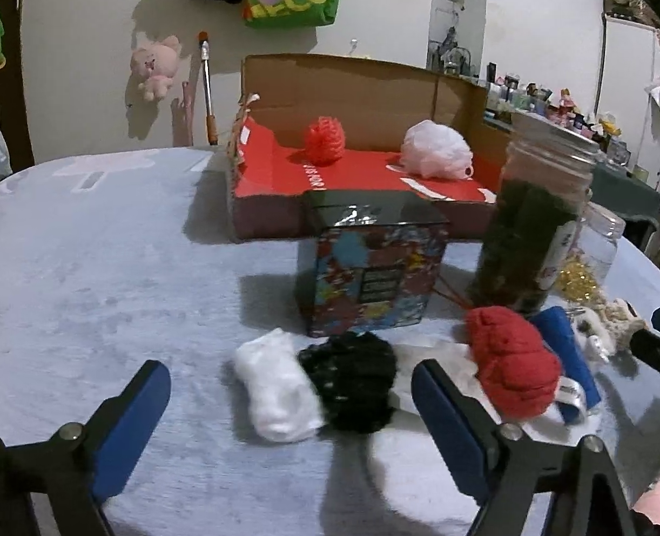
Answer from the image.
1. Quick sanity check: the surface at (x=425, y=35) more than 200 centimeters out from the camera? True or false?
false
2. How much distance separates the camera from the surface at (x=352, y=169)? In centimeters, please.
38.7 centimeters
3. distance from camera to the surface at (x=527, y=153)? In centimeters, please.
14.9 centimeters
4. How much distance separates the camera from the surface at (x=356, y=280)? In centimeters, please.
15.5 centimeters
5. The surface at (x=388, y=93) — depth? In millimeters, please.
426 millimeters
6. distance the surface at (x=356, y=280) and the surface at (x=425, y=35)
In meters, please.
1.426 meters
